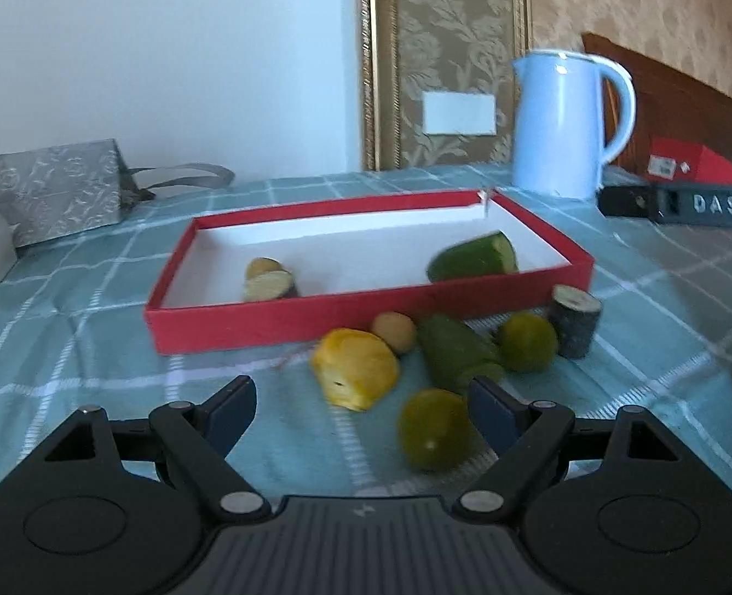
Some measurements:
Question: Let me know the depth of point x=340, y=472.
A) 16.9 cm
B) 46.3 cm
C) 27.9 cm
D) 76.7 cm
Answer: A)

Question: How distant is point x=324, y=428 from point x=105, y=266?
A) 32.1 cm
B) 118.4 cm
C) 49.6 cm
D) 76.7 cm
Answer: A)

Question: How much more distant from the viewpoint is point x=422, y=13 than point x=105, y=266?
A) 14.8 cm
B) 7.3 cm
C) 3.6 cm
D) 30.2 cm
Answer: D)

